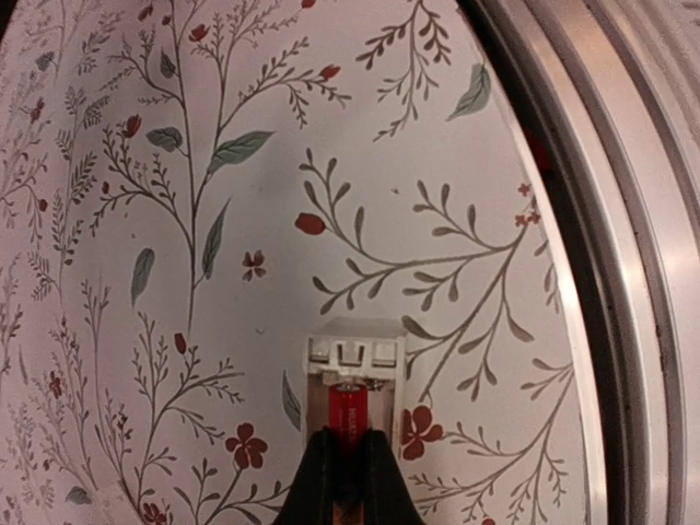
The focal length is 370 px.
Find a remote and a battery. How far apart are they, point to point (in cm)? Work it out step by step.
Remote: at (352, 352), depth ≈ 10.0 cm
Battery: at (348, 407), depth ≈ 8.8 cm
Gap across the image ≈ 1.2 cm
Depth gap = 10.0 - 8.8 = 1.2 cm
Distance = sqrt(gap across the image^2 + depth gap^2) = sqrt(1.2^2 + 1.2^2) = 1.7 cm
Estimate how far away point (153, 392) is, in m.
0.136
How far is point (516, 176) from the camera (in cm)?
11.5
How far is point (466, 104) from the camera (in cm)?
12.1
